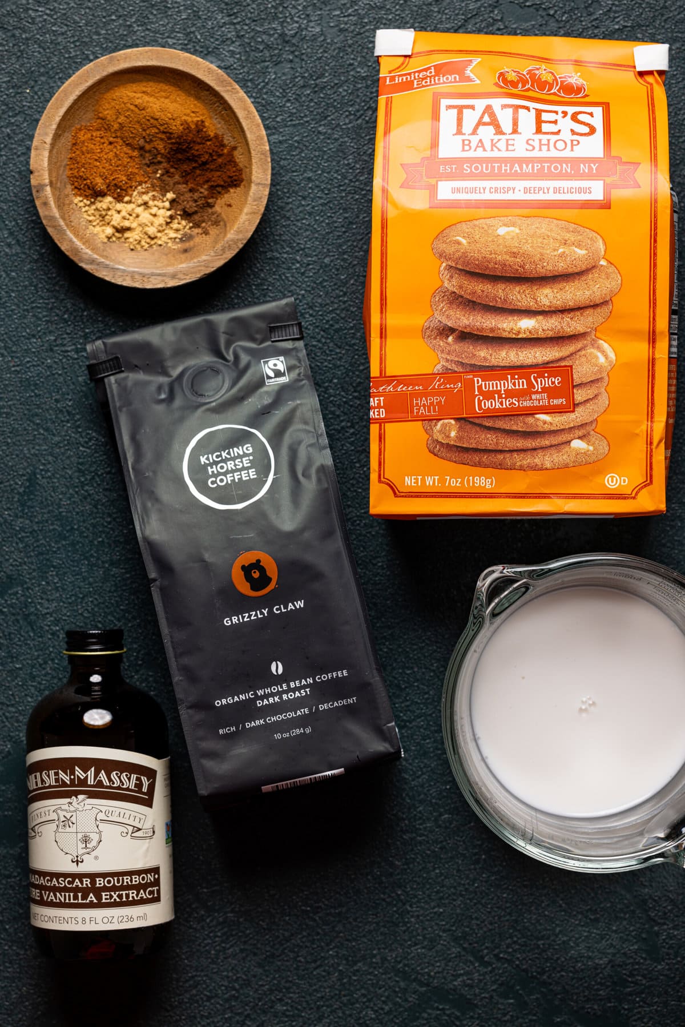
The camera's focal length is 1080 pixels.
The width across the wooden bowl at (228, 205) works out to 11.0 cm.
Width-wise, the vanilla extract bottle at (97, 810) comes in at 6.0 cm.
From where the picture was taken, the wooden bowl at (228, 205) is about 50.6 cm away.
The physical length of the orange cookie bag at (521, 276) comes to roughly 20.2 cm.
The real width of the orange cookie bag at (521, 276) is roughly 12.9 cm.
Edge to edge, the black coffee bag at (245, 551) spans 8.8 cm.
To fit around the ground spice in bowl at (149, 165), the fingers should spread 7.8 cm.
